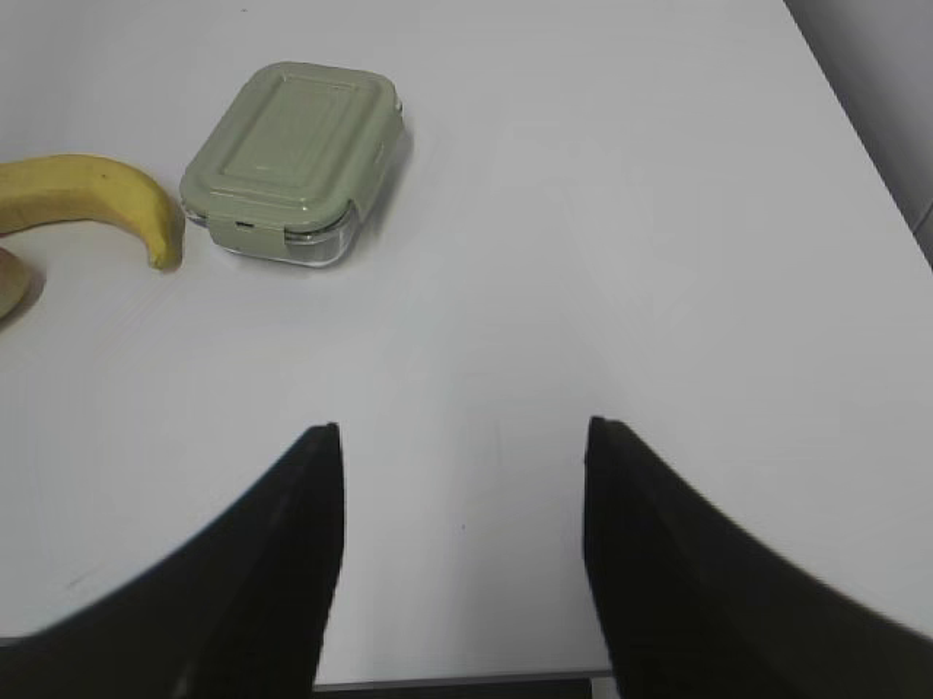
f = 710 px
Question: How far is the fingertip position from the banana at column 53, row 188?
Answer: The Euclidean distance from the gripper fingertips to the banana at column 53, row 188 is 421 mm.

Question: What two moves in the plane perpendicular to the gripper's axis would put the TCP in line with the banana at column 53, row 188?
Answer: To line the gripper up with the banana at column 53, row 188 in its own frame, it should move 243 mm to the left and 34 mm down.

